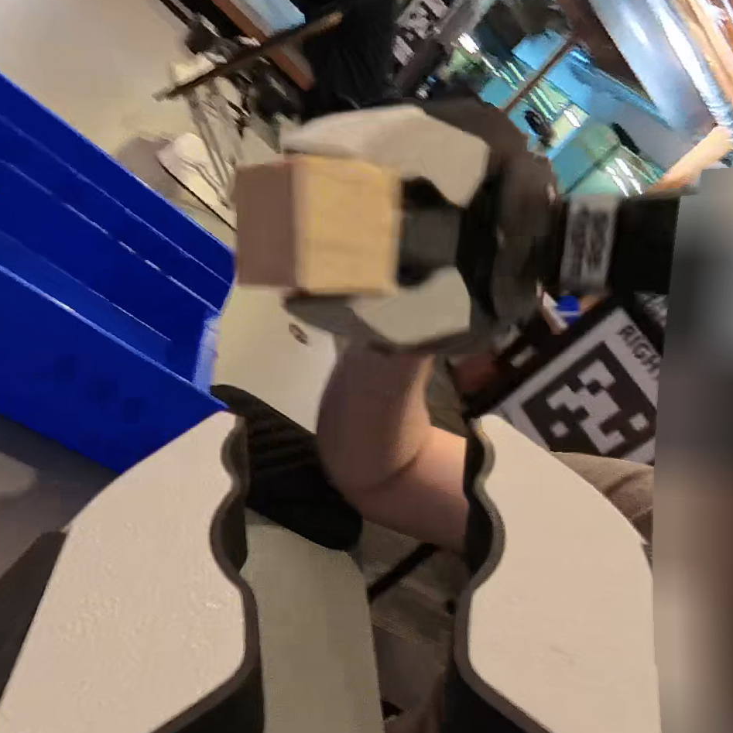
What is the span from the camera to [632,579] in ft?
0.27

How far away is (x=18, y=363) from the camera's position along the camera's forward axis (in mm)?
358

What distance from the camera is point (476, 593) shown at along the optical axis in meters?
0.08

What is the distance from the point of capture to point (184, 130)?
1.11m

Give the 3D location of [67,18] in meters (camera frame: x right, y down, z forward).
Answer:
(-0.464, -0.530, 1.065)

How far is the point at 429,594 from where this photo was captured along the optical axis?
196.7 centimetres

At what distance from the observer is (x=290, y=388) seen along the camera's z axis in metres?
0.69

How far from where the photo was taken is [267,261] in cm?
20.6

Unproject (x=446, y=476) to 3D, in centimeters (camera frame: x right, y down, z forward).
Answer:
(7.0, 9.7, 52.6)

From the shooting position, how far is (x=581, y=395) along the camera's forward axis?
35.72 inches

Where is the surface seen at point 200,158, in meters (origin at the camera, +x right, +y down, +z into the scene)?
(-0.265, -0.324, 1.066)

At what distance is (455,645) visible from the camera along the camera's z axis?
71mm
